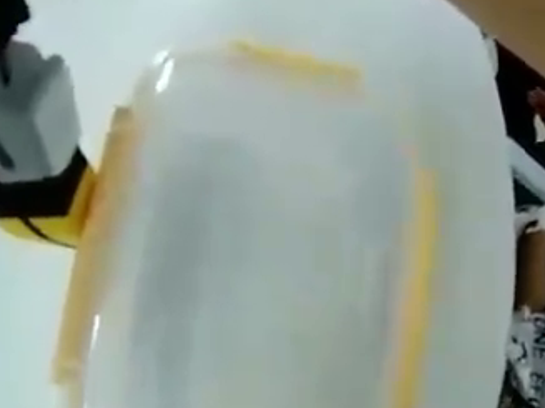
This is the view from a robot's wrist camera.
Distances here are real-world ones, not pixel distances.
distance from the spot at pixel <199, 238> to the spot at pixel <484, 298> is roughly 0.21 m
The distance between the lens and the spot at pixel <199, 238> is 0.20 m.
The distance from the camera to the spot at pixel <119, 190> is 0.20 m.
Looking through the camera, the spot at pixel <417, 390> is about 0.19 m away.
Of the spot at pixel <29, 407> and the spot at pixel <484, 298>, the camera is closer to the spot at pixel <29, 407>.
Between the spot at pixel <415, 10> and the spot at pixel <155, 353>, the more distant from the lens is the spot at pixel <415, 10>.
